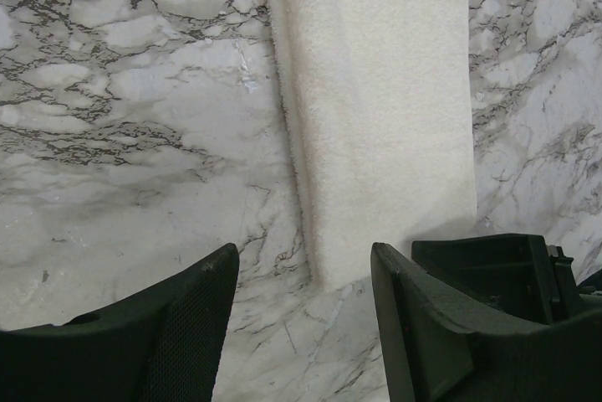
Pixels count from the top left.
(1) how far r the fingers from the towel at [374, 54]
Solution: About 15.4 cm.
